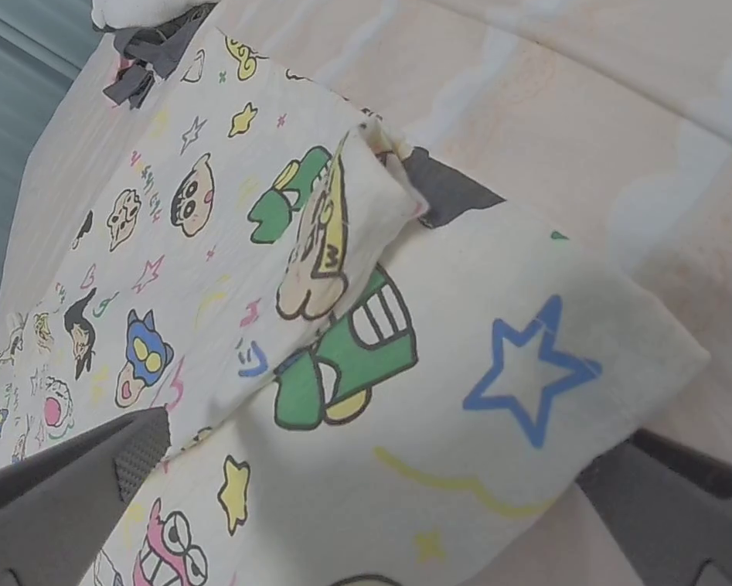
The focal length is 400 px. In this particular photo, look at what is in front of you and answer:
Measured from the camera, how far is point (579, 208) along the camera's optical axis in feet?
0.313

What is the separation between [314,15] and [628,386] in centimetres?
23.7

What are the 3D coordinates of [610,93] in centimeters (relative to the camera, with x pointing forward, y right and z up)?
(9.6, 7.2, 5.4)

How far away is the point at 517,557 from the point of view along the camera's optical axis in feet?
0.262

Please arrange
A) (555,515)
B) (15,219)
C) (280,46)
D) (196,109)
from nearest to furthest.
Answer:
(555,515)
(280,46)
(196,109)
(15,219)

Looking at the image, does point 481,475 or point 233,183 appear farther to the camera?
point 233,183

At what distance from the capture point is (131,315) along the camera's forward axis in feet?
0.665

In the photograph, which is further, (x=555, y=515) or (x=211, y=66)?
(x=211, y=66)

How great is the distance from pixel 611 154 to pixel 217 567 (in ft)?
0.547

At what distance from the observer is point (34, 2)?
0.786 metres

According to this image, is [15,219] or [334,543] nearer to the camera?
[334,543]

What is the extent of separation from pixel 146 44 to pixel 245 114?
0.773 ft

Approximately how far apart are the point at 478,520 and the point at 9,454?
0.423m

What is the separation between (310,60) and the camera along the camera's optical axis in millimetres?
187

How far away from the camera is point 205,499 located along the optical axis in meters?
0.122

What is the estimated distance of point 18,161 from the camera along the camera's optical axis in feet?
3.596

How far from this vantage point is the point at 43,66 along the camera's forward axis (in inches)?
36.82

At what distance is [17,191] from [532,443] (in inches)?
69.49

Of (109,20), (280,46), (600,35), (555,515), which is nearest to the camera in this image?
(555,515)

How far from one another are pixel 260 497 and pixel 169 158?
0.723 feet

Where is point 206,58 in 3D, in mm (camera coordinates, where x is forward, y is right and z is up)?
(227, -108, 155)

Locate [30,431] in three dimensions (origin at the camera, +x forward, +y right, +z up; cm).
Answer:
(26.5, -26.9, -12.7)

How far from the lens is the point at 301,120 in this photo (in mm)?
168
